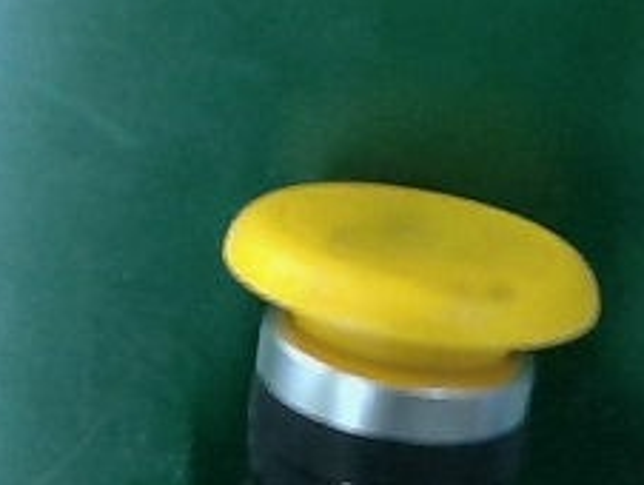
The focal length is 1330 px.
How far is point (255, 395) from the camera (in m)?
0.15
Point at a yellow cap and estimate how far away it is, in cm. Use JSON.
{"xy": [408, 286], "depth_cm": 14.1}
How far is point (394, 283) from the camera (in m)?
0.14
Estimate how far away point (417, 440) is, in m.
0.14
